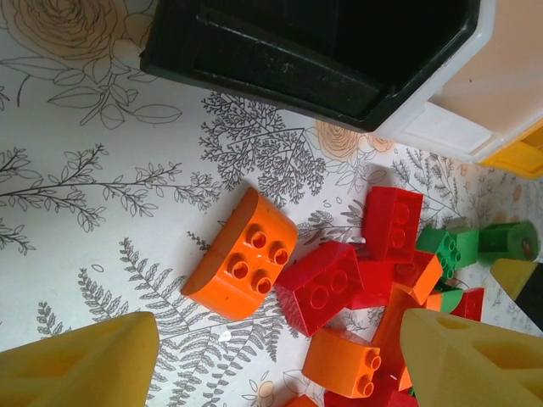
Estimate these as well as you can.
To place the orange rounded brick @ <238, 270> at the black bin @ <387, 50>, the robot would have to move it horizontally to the right in the image.
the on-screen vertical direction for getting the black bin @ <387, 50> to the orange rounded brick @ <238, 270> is down
